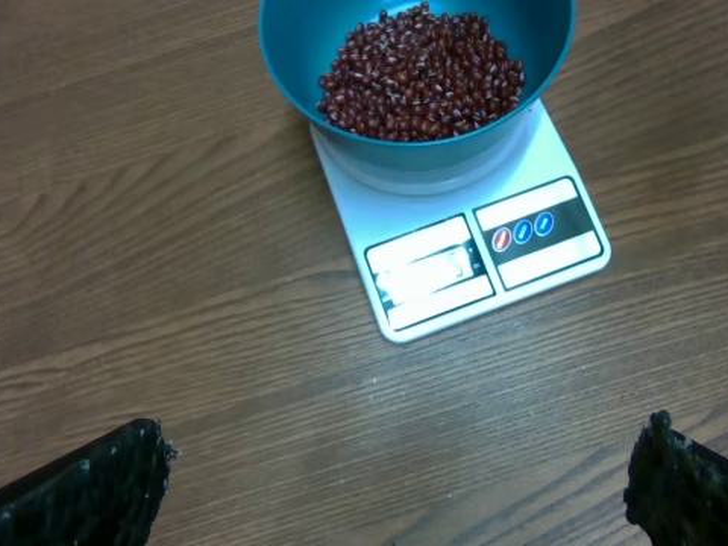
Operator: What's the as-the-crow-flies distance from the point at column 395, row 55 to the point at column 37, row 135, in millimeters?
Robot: 285 millimeters.
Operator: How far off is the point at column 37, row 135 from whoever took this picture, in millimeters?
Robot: 398 millimeters.
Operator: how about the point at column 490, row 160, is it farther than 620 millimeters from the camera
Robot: No.
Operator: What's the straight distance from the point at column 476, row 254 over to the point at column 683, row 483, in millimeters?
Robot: 233 millimeters.
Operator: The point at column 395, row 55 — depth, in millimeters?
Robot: 309 millimeters.
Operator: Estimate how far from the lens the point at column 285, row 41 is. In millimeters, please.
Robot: 284 millimeters.
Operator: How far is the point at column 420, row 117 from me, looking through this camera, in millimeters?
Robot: 286 millimeters.
